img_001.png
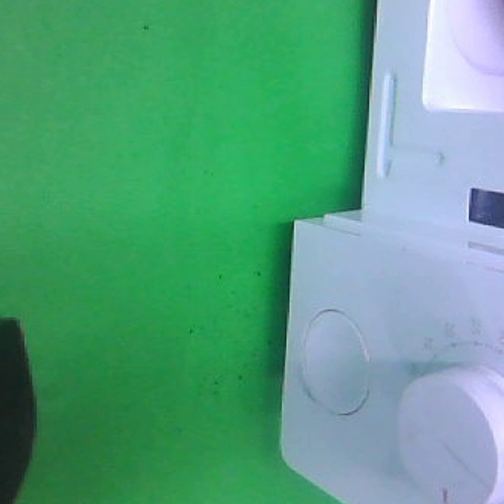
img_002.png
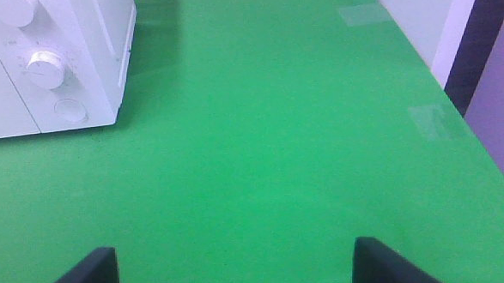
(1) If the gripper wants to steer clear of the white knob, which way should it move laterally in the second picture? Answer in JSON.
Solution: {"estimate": "right"}
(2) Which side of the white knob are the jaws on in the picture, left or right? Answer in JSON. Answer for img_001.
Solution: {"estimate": "left"}
